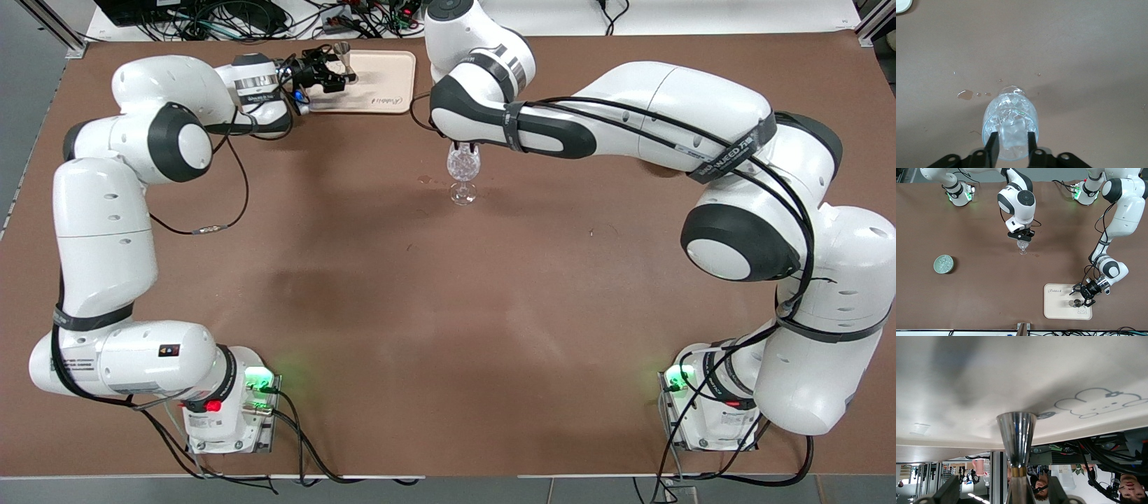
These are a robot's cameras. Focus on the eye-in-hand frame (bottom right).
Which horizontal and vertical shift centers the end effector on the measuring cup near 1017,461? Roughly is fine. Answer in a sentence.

Depth aside, aligning with the measuring cup near 1017,461 needs a move of 0.01 m to the right and 0.03 m up.

